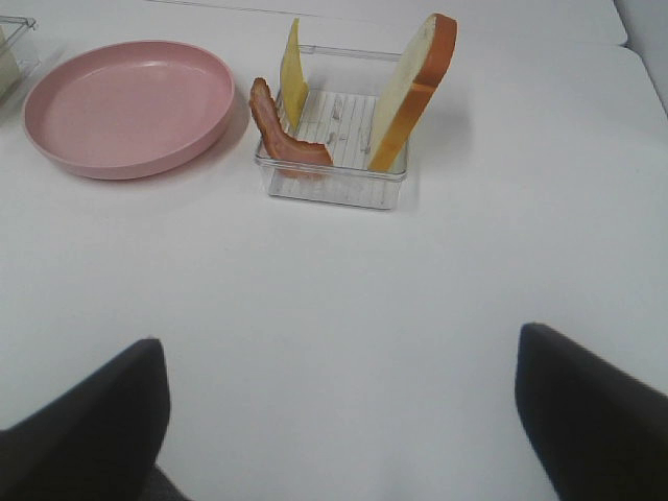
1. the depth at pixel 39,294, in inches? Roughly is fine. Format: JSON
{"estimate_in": 16}
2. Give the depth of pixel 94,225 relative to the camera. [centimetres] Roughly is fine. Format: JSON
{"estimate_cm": 46}
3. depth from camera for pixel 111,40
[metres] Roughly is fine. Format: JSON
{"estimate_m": 0.65}
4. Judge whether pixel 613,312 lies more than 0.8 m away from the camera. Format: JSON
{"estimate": false}
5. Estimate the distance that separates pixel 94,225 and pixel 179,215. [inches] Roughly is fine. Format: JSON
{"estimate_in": 3}
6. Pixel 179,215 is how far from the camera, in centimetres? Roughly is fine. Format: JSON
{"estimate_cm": 47}
